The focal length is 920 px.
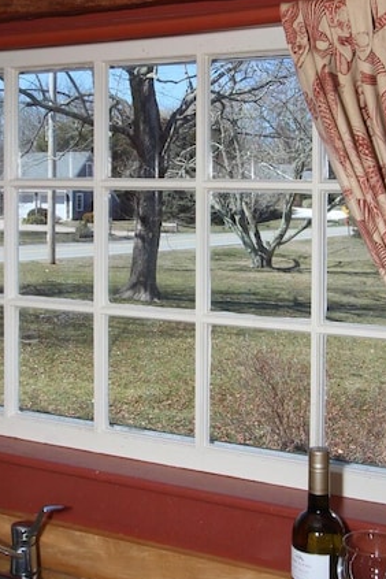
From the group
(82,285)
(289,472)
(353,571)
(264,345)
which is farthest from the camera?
(264,345)

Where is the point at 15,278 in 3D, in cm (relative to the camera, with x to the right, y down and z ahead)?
(-40, -3, 207)

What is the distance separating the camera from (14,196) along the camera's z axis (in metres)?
2.06

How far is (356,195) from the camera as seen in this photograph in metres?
1.50

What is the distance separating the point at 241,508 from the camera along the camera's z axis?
67.5 inches

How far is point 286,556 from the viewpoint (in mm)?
1684

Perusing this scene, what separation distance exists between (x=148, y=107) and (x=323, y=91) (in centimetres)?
94

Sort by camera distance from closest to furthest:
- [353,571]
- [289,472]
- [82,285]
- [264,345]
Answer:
[353,571] < [289,472] < [82,285] < [264,345]

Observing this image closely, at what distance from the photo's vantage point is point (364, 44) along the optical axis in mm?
1471

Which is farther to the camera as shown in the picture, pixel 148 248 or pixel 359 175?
pixel 148 248

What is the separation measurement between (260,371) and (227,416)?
8.3 inches

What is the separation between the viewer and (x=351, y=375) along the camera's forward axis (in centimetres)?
307

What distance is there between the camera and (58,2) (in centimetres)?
180

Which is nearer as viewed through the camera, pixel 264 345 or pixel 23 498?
pixel 23 498

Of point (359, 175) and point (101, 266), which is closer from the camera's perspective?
point (359, 175)

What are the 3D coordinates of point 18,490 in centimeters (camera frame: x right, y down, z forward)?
(-37, 43, 199)

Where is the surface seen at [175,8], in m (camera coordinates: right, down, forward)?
(-0.03, -0.54, 1.73)

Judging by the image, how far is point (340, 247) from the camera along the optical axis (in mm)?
2137

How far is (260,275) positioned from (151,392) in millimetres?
683

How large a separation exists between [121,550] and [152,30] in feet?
3.29

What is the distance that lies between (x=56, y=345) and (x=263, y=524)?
106 cm

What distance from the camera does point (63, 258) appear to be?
2183mm

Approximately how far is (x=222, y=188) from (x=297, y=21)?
0.38 m
